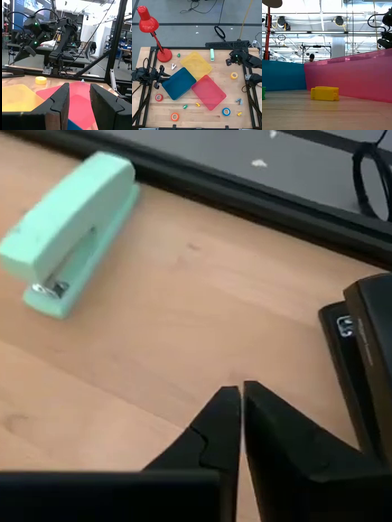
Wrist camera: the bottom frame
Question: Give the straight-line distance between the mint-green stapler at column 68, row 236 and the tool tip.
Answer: It measures 16.5 centimeters.

